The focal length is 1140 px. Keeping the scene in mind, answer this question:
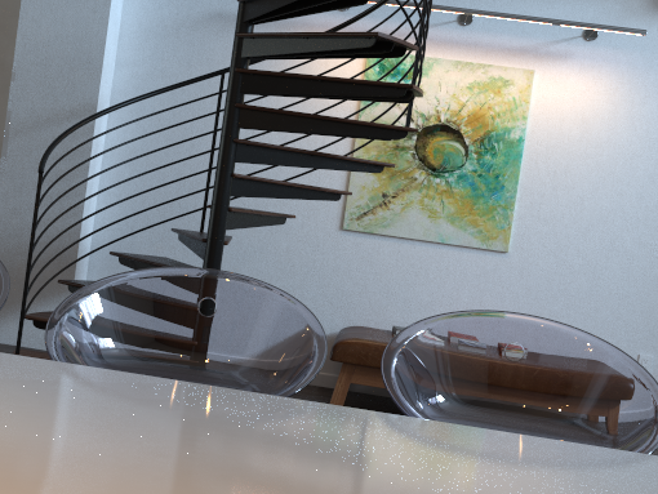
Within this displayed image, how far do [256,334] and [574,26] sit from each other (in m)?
5.48

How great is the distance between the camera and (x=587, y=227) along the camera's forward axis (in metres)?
7.54

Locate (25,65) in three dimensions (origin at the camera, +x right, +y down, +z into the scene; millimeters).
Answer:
(-1995, -1195, 7417)

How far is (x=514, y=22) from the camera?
7539 millimetres

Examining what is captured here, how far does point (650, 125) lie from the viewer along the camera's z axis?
296 inches

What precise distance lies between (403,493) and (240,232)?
6.39 meters

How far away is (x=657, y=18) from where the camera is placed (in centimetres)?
749

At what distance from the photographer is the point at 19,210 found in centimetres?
745

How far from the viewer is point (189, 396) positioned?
1739 mm

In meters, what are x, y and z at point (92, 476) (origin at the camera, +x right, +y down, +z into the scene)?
(-0.25, 0.24, 1.19)

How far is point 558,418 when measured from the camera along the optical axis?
2.29 meters

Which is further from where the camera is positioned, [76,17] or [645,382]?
[76,17]

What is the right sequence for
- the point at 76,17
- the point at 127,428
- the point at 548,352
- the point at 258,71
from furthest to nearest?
1. the point at 76,17
2. the point at 258,71
3. the point at 548,352
4. the point at 127,428

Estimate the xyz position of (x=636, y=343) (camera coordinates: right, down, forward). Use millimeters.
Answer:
(1992, 628, 7548)

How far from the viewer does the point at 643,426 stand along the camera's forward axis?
2121mm

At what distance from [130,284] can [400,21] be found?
5.56 m

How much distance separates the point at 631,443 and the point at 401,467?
788 millimetres

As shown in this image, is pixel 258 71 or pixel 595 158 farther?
pixel 595 158

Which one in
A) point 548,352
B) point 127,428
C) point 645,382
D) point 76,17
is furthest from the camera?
point 76,17

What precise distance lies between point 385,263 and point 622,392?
5.40 meters

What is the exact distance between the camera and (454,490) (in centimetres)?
138

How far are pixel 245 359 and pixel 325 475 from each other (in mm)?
964

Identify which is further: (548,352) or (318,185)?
(318,185)
